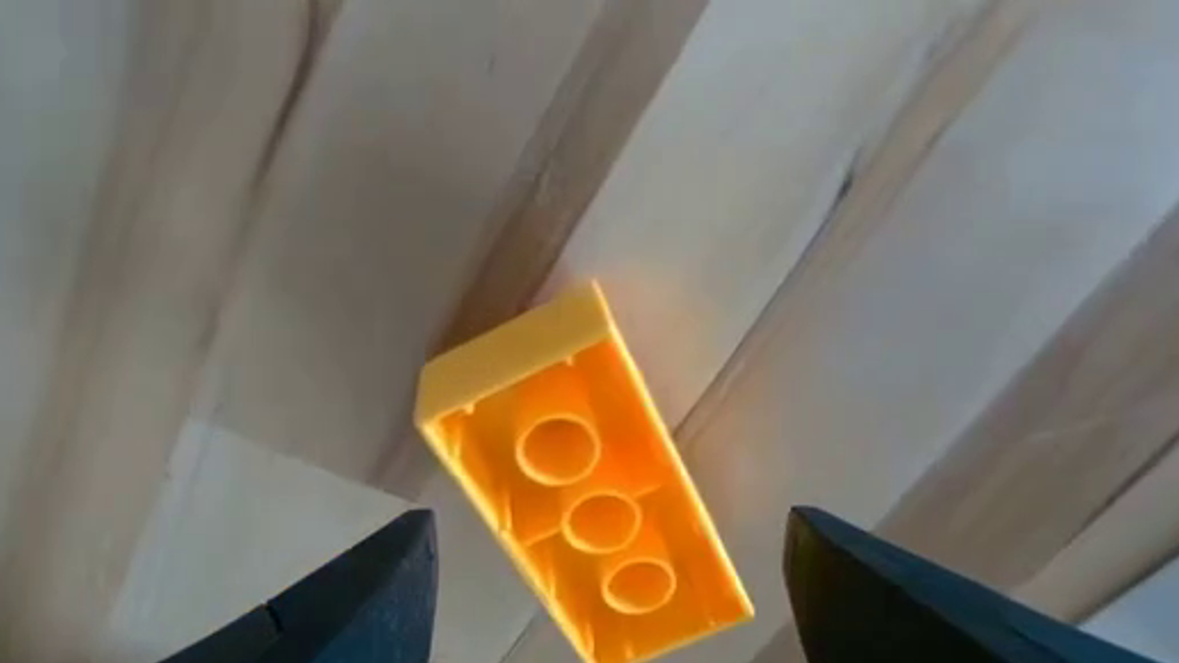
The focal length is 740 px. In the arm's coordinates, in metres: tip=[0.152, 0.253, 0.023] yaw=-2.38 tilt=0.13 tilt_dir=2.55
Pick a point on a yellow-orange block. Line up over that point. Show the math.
Yellow-orange block: pixel (592, 481)
Where the gripper would land: (612, 500)
Offset right in the picture ≈ -0.003 m
Offset up in the picture ≈ 0.003 m
Picture right, in the arm's axes = (cos(yaw), sin(yaw)) = (cos(-2.38), sin(-2.38)) = (-0.724, -0.690)
Picture up, in the arm's axes = (-sin(yaw), cos(yaw)) = (0.690, -0.724)
Move = offset right · picture right + offset up · picture up = -0.003 · (-0.724, -0.690) + 0.003 · (0.690, -0.724) = (0.004, 0.000) m
Goal = tip + move = (0.152, 0.253) + (0.004, 0.000) = (0.156, 0.253) m
Length of the move = √(0.004² + 0.000²) = 0.004 m
Lined up already (within 0.02 m)? 0.004 < 0.02, so yes
